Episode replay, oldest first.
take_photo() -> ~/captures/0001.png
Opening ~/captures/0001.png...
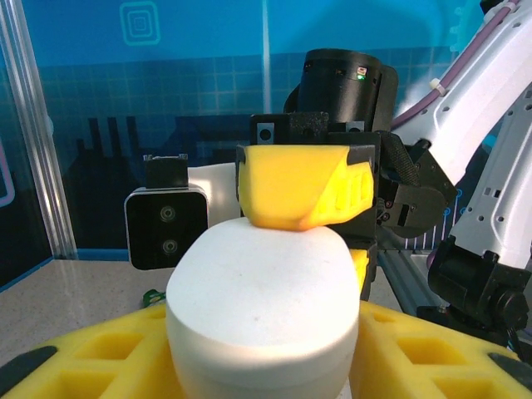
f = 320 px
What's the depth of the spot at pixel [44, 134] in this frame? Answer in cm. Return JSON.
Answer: {"estimate_cm": 69.3}
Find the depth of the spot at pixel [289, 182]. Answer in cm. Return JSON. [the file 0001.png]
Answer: {"estimate_cm": 9.3}
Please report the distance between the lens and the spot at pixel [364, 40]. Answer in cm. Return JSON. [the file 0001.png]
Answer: {"estimate_cm": 59.0}
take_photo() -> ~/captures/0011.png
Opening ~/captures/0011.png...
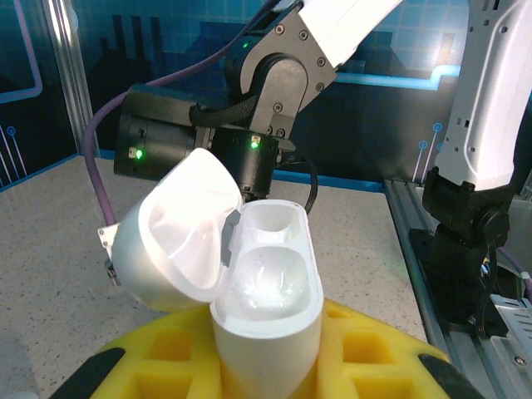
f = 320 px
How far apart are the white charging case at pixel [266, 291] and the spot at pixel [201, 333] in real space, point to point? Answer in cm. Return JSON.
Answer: {"estimate_cm": 1.8}
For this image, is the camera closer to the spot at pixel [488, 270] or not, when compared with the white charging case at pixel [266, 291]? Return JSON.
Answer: {"estimate": false}
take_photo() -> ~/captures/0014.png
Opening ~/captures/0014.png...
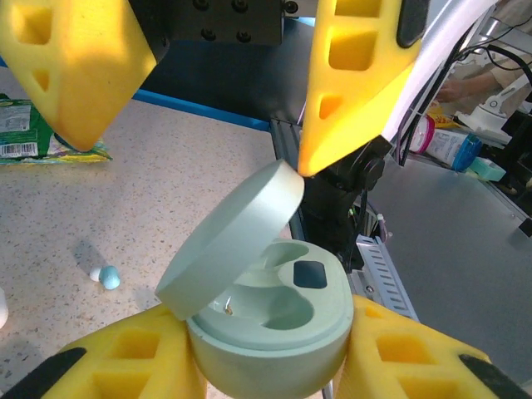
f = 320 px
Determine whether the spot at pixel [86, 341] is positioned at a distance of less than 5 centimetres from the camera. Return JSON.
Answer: {"estimate": false}
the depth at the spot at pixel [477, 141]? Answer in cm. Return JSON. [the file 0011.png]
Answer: {"estimate_cm": 32.2}
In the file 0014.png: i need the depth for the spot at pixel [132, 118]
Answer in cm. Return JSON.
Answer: {"estimate_cm": 52.7}
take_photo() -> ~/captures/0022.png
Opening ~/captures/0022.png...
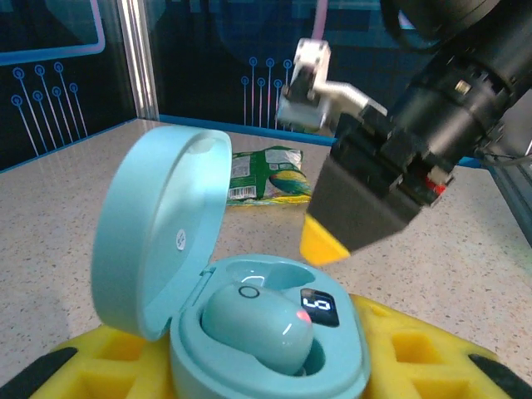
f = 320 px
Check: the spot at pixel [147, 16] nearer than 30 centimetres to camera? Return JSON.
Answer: {"estimate": false}
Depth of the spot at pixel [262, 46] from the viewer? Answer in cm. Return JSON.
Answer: {"estimate_cm": 63.4}
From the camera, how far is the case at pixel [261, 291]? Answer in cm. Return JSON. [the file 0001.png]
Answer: {"estimate_cm": 6.1}
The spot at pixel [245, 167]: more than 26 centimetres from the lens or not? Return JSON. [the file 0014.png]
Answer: {"estimate": true}
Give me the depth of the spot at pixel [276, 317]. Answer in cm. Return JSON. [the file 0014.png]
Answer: {"estimate_cm": 7.0}
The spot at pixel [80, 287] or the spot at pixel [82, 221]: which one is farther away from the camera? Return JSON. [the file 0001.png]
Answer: {"estimate": "spot at pixel [82, 221]"}
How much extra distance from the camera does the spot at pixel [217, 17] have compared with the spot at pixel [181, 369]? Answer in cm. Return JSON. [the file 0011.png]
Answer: {"estimate_cm": 58.3}
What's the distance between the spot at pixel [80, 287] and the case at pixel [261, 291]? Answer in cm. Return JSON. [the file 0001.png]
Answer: {"estimate_cm": 64.9}
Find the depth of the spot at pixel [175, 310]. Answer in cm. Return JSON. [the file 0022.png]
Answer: {"estimate_cm": 6.6}
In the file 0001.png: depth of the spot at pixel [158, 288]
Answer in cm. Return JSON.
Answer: {"estimate_cm": 58.1}
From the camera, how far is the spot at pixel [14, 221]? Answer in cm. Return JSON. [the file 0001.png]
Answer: {"estimate_cm": 66.0}
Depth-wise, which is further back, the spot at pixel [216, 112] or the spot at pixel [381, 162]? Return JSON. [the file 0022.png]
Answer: {"estimate": "spot at pixel [216, 112]"}
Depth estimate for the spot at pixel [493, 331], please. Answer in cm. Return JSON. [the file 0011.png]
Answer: {"estimate_cm": 34.5}
